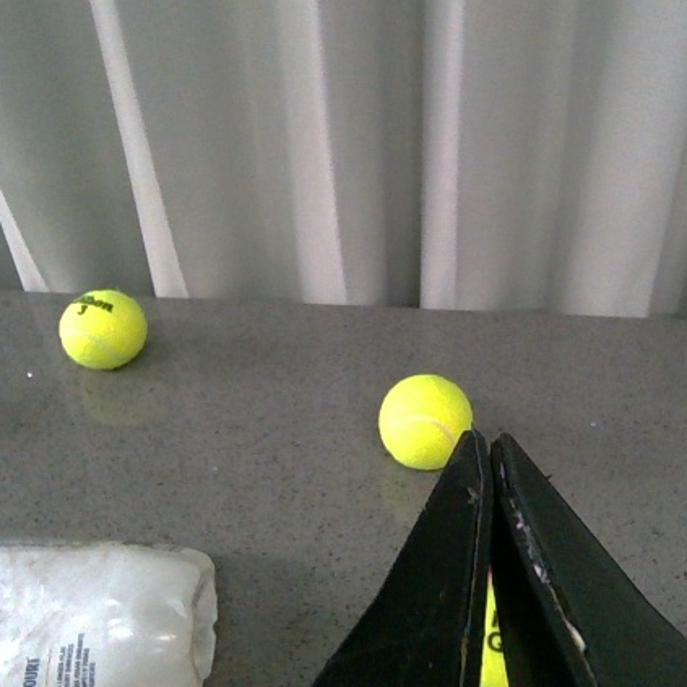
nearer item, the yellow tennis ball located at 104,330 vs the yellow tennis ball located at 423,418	the yellow tennis ball located at 423,418
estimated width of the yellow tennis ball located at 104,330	70 mm
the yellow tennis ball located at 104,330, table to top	66 mm
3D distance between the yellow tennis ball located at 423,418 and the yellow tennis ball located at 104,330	296 mm
